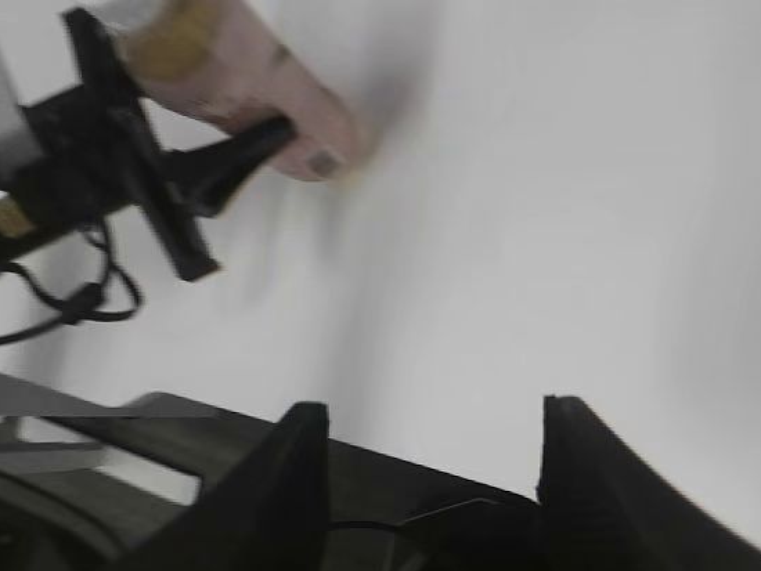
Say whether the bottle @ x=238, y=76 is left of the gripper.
Yes.
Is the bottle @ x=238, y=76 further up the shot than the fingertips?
Yes.
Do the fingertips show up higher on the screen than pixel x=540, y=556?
Yes.
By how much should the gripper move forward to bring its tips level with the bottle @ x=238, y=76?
Roughly 27.0 cm ahead of the tips.
